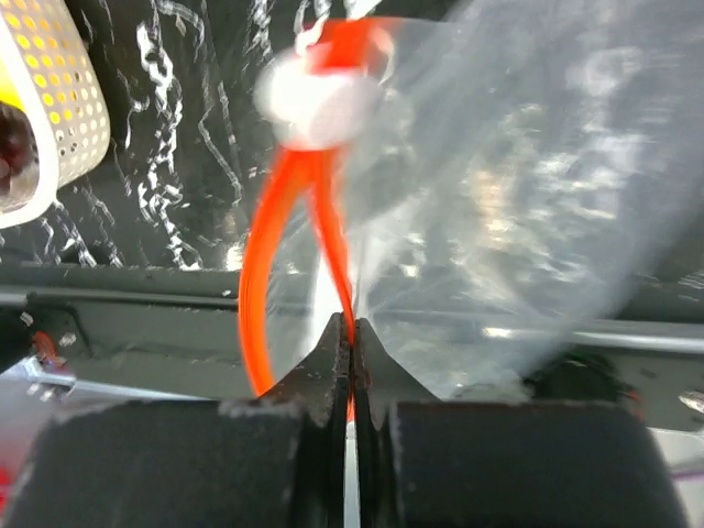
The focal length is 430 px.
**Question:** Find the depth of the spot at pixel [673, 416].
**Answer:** 33.1 cm.

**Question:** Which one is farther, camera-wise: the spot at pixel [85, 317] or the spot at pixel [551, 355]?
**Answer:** The spot at pixel [85, 317].

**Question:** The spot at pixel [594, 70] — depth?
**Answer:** About 25.2 cm.

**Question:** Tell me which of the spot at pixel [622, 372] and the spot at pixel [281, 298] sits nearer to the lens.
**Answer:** The spot at pixel [622, 372] is nearer.

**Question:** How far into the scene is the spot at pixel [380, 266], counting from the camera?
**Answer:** Depth: 35.1 cm.

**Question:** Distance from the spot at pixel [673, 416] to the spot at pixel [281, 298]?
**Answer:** Roughly 33.4 cm.

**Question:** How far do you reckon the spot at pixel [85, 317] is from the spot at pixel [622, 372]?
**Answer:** It comes to 52.9 cm.

